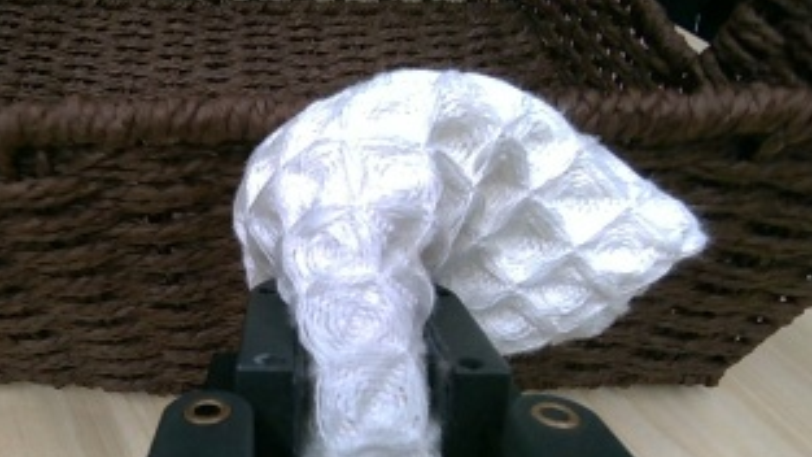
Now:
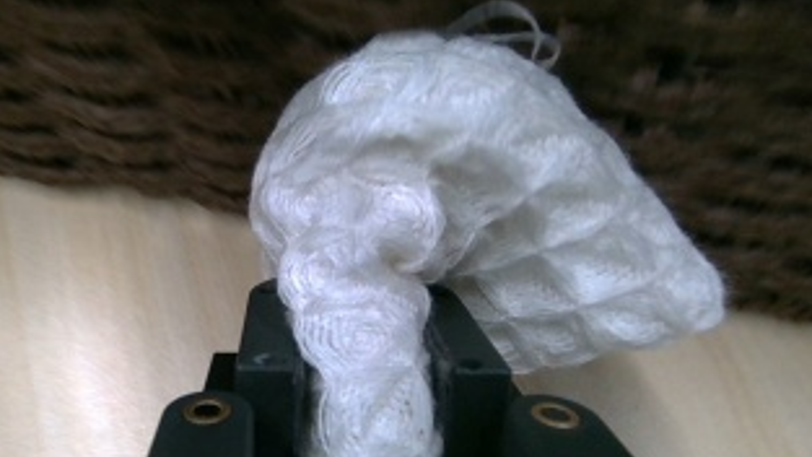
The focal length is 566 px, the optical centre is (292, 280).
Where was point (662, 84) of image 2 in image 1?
[168, 287]
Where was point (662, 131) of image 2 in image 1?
[191, 307]
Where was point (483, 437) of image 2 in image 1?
on the gripper
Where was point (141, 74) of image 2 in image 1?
out of view
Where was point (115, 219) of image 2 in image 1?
out of view
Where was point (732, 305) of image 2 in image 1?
hidden
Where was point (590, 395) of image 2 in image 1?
out of view
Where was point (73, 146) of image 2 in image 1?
out of view
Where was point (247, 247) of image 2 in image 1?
out of view
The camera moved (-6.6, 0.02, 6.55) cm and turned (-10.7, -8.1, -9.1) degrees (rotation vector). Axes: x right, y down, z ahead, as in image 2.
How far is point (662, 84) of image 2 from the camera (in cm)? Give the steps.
Same point in image 1: (168, 287)
Lens distortion: small
Without the rotation = (168, 287) rotated by (10.7, 8.1, 9.1) degrees = (257, 168)
Shift in x = 257 - 662 = -405 px
Pixels from centre = 257 - 292 = -35 px
Depth = (focal length · move right - pixels from centre · move ahead) / shift = (566 · (-6.6) - (-35) · 6.55) / (-405) = (-3735.6 - (-229.25)) / (-405) = -3506.35 / (-405) = 8.7 cm
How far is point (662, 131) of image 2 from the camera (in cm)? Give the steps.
Same point in image 1: (191, 307)
Lens distortion: small
Without the rotation = (191, 307) rotated by (10.7, 8.1, 9.1) degrees = (277, 191)
Shift in x = 277 - 662 = -385 px
Pixels from centre = 277 - 292 = -15 px
Depth = (focal length · move right - pixels from centre · move ahead) / shift = (566 · (-6.6) - (-15) · 6.55) / (-385) = (-3735.6 - (-98.25)) / (-385) = -3637.35 / (-385) = 9.4 cm
